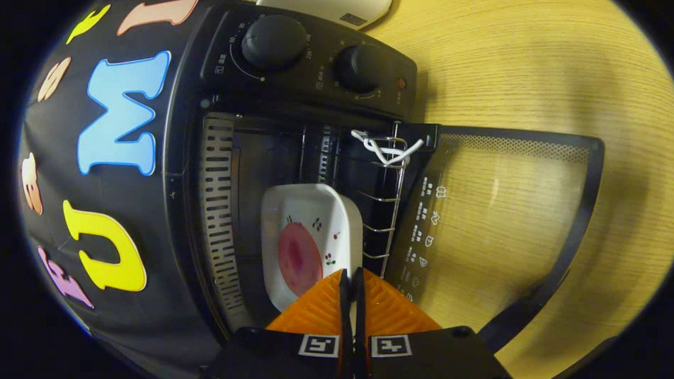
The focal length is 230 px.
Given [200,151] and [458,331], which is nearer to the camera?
[458,331]

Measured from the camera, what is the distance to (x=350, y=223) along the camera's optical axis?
0.139 metres

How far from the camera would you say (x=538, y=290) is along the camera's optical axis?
0.099 m

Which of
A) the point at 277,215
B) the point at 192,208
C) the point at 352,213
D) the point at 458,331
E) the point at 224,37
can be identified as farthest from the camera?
the point at 277,215

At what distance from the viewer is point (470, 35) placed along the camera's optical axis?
127 millimetres

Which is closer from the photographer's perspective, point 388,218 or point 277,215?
point 388,218

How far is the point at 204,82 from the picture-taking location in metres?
0.093

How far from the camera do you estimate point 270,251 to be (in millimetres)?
240

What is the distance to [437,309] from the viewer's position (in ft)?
0.560

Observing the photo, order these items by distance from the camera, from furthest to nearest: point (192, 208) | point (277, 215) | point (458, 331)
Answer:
1. point (277, 215)
2. point (192, 208)
3. point (458, 331)

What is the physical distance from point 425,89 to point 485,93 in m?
0.059

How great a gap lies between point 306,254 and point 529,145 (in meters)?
0.186

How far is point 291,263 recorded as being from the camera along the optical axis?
0.215 meters

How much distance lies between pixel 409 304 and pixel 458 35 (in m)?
0.232

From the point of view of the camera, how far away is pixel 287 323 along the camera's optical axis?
8.5 centimetres

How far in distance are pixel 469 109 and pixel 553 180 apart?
0.087 metres

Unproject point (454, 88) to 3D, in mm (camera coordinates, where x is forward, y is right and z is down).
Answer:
(153, 93, -93)

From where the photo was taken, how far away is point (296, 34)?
95mm

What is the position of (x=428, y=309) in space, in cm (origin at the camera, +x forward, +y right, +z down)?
(17.8, 8.2, 13.0)

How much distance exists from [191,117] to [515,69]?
0.209 metres

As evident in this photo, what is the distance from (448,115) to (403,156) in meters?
0.075

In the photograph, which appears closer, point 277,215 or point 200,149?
point 200,149

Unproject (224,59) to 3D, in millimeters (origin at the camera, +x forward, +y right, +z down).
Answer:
(93, -61, -77)
